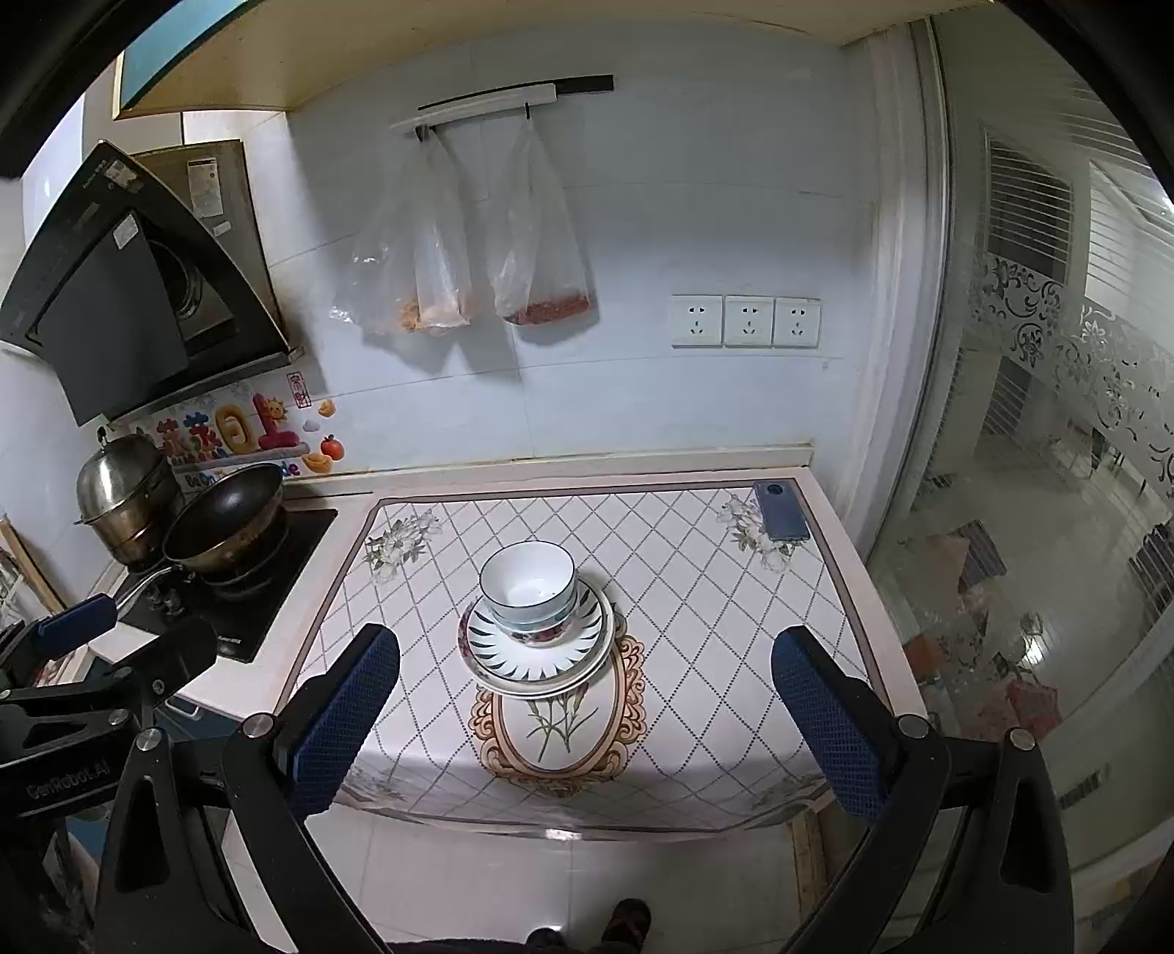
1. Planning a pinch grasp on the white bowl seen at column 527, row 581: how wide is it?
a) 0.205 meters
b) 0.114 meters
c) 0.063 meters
b)
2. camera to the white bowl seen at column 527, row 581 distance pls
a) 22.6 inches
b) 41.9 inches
a)
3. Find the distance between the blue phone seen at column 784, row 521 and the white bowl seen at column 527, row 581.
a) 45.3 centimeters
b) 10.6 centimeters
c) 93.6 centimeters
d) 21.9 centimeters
a)
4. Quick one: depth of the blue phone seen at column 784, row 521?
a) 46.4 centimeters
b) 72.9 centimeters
b)
